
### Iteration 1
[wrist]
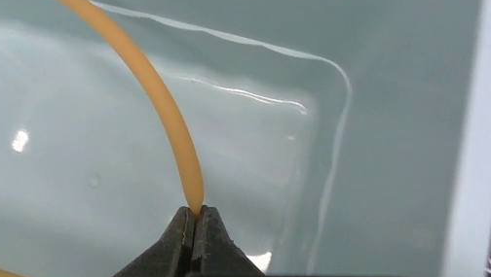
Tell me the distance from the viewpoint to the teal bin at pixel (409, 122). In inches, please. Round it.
6

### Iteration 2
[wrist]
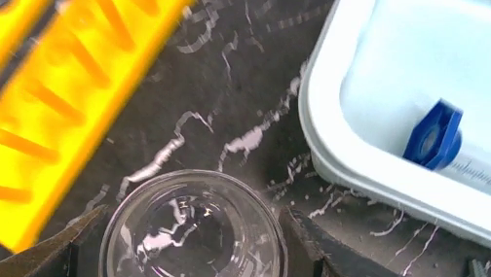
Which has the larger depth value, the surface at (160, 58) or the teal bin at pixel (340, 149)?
surface at (160, 58)

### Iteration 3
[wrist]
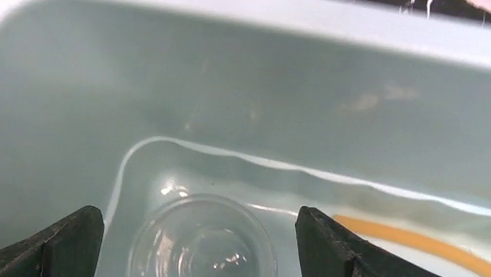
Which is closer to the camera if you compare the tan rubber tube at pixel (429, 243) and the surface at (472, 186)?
surface at (472, 186)
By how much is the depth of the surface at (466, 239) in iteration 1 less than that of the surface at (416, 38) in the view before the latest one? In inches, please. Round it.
8

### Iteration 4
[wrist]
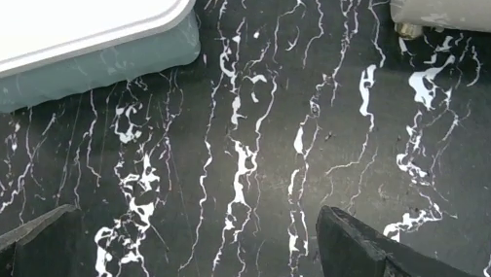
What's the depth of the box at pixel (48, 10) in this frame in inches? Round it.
12
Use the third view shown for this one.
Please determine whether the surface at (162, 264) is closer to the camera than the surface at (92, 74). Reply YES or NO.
NO
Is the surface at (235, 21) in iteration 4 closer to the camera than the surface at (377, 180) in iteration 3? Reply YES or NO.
NO
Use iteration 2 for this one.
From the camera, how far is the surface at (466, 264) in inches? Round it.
11
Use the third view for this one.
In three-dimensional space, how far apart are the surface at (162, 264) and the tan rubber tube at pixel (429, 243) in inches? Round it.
6
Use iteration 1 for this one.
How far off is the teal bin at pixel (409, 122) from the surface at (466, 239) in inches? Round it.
2
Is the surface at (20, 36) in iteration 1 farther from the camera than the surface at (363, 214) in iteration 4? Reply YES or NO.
NO
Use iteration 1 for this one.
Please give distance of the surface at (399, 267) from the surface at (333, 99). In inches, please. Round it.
5
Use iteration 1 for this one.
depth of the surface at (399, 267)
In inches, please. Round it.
5
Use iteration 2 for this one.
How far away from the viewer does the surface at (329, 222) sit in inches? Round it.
11
